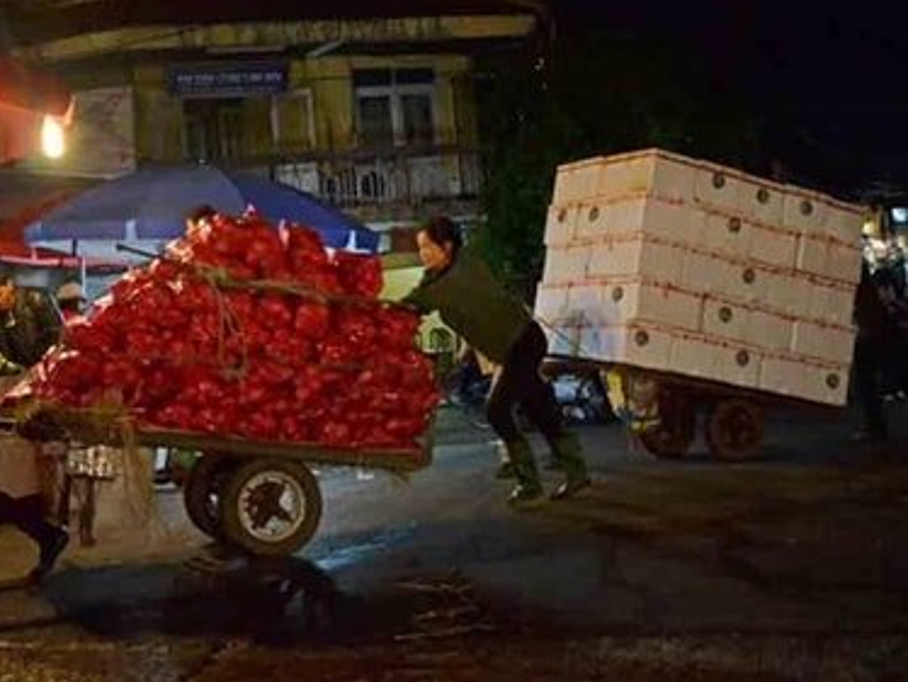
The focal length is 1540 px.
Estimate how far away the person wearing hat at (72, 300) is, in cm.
1320.3
